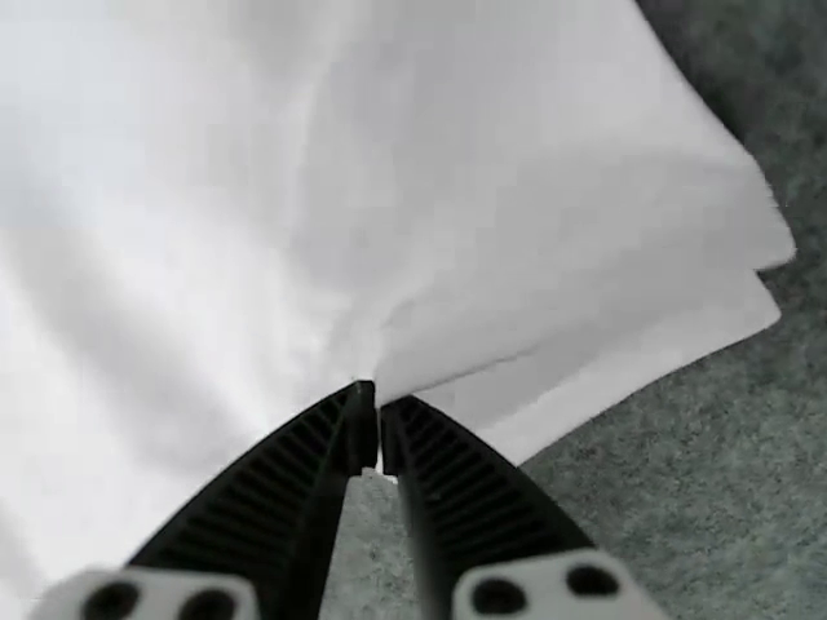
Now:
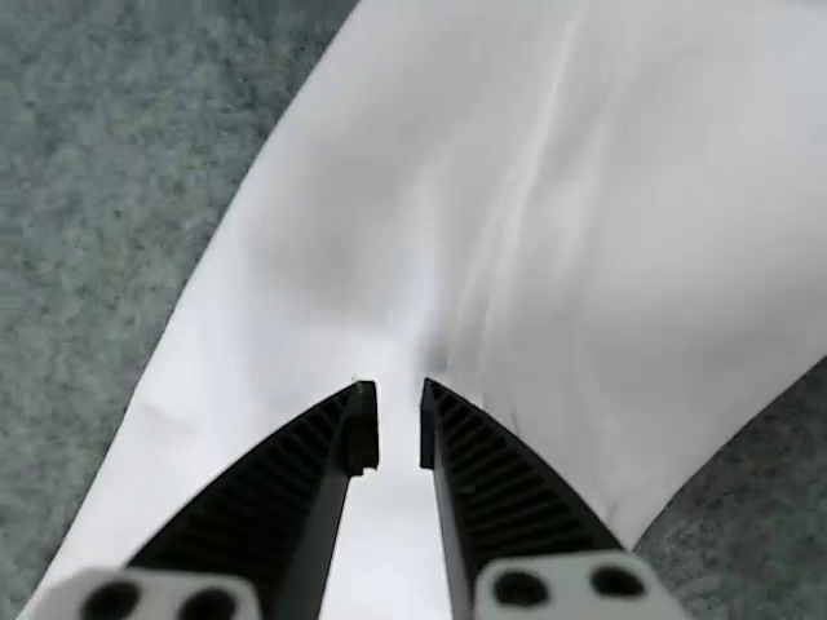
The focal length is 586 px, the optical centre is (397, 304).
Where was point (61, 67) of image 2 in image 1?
out of view
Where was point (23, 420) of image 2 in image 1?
out of view
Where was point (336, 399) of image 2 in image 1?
on the gripper
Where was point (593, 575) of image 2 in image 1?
on the gripper
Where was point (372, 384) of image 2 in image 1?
on the gripper
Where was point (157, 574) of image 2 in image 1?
on the gripper
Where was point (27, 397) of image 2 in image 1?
out of view
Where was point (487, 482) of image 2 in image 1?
on the gripper
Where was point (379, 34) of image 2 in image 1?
out of view
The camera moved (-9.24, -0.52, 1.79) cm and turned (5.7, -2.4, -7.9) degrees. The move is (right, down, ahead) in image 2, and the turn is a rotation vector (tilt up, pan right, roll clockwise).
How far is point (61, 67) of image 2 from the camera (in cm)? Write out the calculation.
In image 1: out of view, so can't triangulate
Depth ≈ 14.2 cm
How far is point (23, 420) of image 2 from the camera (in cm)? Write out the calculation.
In image 1: out of view, so can't triangulate
Depth ≈ 16.9 cm
